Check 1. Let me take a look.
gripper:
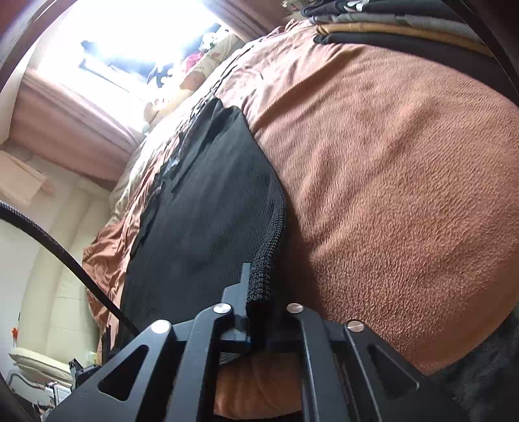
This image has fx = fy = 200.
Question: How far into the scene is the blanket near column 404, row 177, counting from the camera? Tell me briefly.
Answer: About 8.5 cm.

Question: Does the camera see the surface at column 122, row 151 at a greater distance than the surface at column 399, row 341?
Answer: Yes.

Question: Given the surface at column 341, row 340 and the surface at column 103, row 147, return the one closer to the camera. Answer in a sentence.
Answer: That's the surface at column 341, row 340.

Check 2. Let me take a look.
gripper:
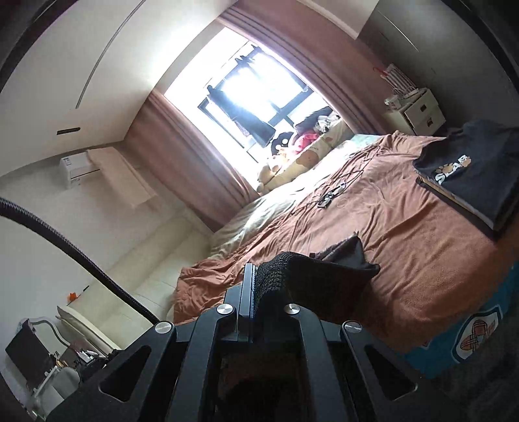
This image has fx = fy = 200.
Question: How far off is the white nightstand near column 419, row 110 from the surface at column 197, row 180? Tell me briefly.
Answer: Looks like 223.3 cm.

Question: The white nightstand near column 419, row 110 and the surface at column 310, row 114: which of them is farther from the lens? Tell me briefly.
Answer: The surface at column 310, row 114, by depth.

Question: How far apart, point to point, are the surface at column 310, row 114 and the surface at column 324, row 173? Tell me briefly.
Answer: About 103.3 cm, straight-line.

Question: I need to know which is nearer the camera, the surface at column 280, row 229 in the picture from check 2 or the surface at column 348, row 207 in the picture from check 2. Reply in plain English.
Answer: the surface at column 348, row 207 in the picture from check 2

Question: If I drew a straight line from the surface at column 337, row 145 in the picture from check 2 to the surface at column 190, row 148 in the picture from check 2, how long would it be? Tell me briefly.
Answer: Looks like 149.2 cm.

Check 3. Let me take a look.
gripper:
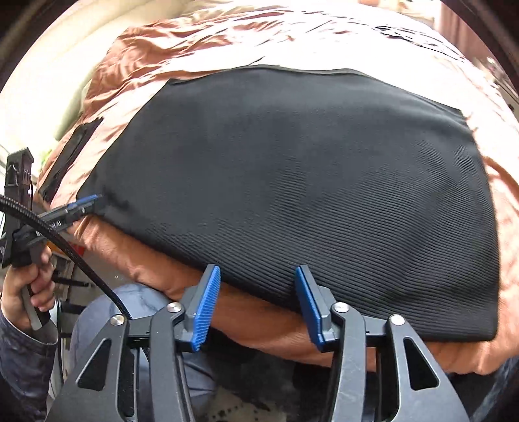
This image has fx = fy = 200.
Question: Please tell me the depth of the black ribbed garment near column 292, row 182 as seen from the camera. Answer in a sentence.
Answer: I'd estimate 15.8 cm.

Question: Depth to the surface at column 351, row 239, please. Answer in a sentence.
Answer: I'd say 12.5 cm.

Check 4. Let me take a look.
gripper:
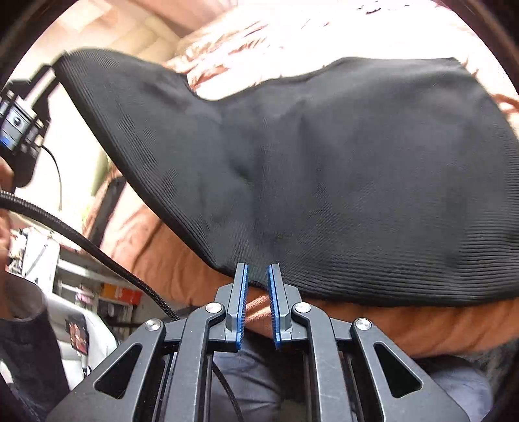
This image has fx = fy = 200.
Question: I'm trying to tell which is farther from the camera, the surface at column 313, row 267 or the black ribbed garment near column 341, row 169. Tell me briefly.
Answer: The black ribbed garment near column 341, row 169, by depth.

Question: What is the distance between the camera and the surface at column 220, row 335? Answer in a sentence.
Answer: I'd estimate 6.4 cm.

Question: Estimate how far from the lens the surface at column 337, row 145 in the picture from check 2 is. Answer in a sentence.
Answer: It's roughly 176.4 cm from the lens.

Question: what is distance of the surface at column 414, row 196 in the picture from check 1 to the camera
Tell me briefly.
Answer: 7.9 cm or so.

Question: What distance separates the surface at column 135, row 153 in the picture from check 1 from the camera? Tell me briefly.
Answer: 148.8 cm or so.

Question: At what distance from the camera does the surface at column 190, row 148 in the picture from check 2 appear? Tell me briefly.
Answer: Around 201.8 cm.

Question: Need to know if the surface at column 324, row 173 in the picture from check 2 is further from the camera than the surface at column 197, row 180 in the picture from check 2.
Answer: No.

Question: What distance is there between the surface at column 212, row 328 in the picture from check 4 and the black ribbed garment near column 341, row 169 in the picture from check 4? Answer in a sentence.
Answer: The distance is about 15.8 cm.

